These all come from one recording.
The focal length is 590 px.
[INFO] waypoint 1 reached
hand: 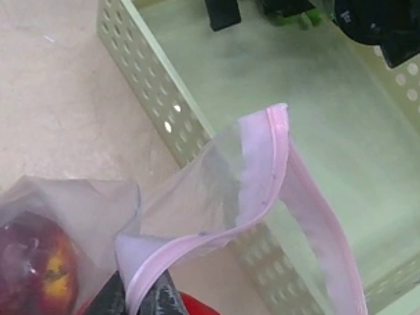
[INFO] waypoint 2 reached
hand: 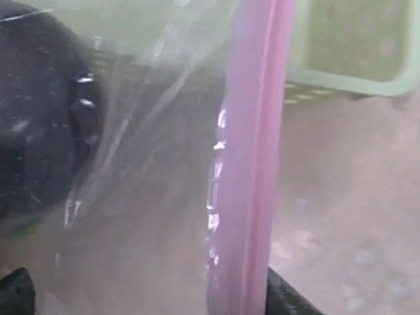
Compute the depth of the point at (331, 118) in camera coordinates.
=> approximately 30.5 cm
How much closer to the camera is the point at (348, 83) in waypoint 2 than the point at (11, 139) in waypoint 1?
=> 17.0 cm
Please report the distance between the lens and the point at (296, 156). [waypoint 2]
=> approximately 29.8 cm
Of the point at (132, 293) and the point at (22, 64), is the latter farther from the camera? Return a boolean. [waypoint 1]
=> true
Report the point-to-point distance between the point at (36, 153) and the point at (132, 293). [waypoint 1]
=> approximately 29.4 cm
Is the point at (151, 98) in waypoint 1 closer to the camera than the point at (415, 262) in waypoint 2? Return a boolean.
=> false
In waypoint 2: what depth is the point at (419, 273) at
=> approximately 31.2 cm
